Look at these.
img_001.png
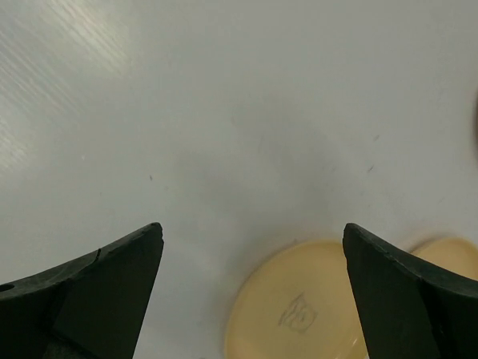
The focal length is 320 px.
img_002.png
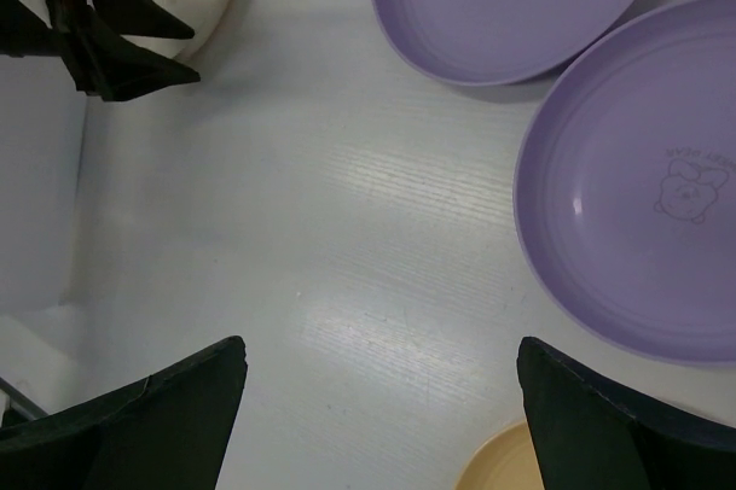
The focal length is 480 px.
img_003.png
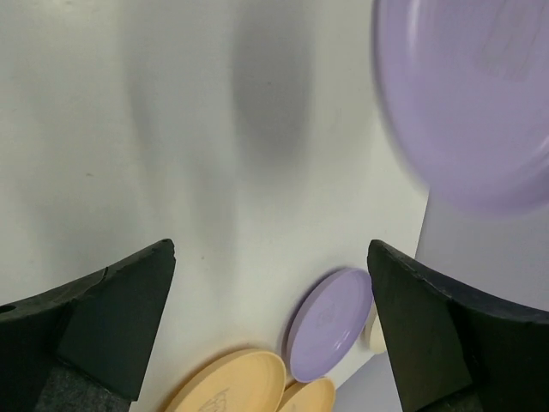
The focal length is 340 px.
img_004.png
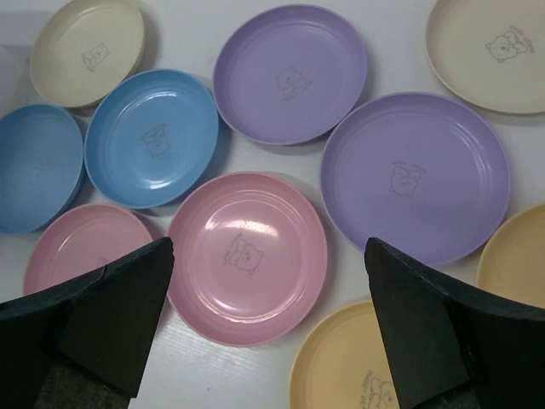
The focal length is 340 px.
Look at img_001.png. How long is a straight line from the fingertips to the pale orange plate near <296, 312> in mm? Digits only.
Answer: 251
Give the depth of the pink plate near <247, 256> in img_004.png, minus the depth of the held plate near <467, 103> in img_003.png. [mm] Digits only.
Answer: 229
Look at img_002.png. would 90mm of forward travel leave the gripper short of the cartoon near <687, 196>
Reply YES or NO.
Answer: YES
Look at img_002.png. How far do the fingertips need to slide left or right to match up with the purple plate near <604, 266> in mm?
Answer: 134 to the right
